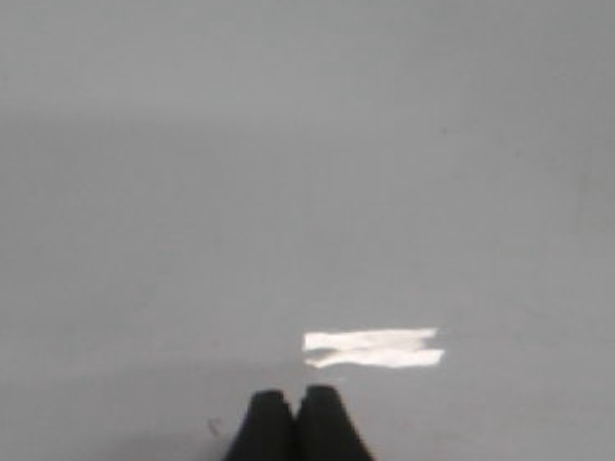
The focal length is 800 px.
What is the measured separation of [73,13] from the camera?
0.427 feet

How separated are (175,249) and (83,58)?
3.4cm

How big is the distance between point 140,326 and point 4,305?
2.1 centimetres

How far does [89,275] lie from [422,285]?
0.174 ft

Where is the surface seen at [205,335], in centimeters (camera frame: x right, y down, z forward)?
(-1.6, 1.6, 12.7)

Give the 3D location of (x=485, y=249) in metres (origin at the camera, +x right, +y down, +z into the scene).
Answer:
(0.029, 0.003, 0.133)

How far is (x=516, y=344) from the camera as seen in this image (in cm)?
13.2

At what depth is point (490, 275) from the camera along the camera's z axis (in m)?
0.133

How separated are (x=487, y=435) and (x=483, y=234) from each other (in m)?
0.032

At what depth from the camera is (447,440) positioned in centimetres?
12.8

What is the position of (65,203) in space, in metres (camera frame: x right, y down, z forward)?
(-0.038, -0.004, 0.127)

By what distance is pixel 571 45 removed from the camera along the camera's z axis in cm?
14.0

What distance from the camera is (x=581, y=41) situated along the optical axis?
14.0 centimetres

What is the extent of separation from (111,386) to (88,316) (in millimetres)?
11

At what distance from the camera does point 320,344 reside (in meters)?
0.128

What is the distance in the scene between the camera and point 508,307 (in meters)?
0.133

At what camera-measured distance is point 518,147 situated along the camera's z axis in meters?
0.136
